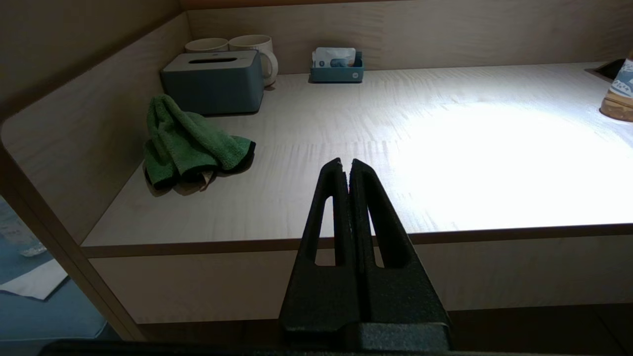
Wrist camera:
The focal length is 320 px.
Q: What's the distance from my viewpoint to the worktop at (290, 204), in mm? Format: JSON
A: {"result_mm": 404}
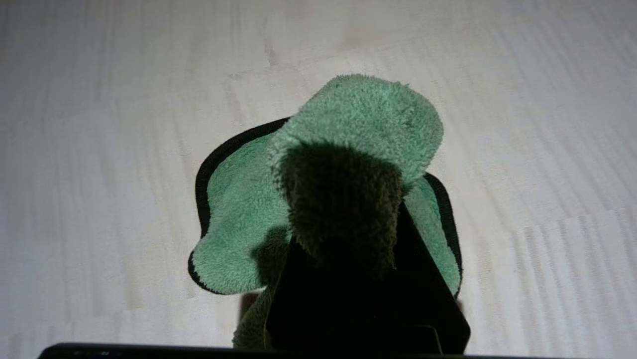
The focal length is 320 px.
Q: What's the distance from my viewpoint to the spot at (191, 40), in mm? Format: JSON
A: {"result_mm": 227}
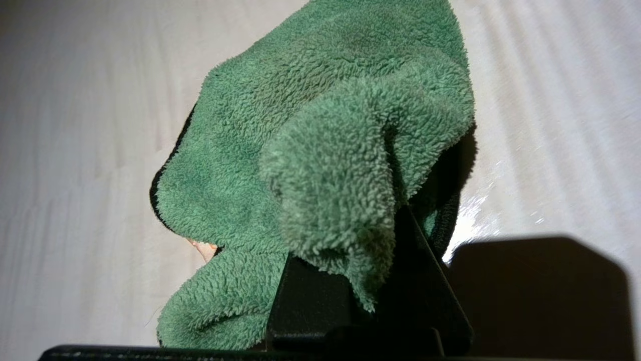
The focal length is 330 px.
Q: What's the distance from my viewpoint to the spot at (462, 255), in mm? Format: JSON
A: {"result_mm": 112}
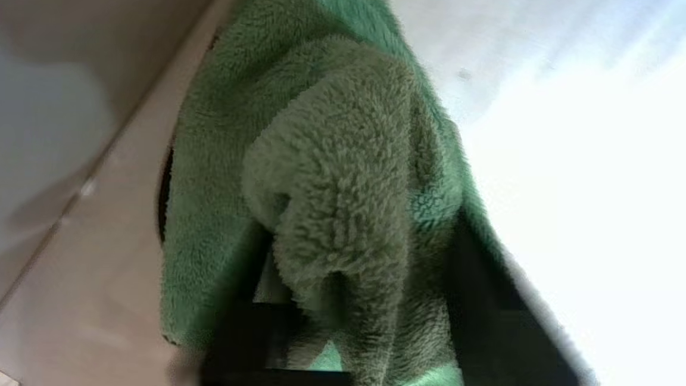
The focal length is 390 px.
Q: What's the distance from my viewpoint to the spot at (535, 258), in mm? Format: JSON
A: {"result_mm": 173}
